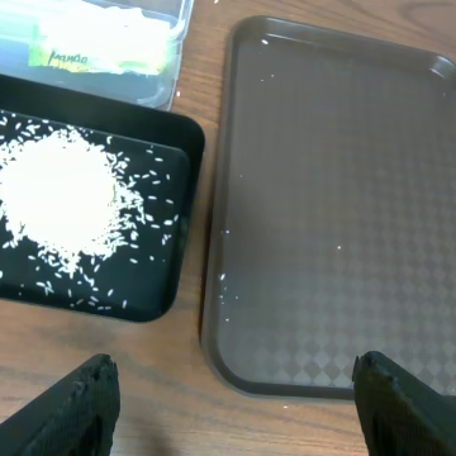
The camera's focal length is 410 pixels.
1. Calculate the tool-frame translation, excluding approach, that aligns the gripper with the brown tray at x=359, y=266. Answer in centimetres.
11.9 cm right; 13.1 cm down
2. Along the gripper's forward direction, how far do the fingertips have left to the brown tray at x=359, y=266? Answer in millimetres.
about 263 mm
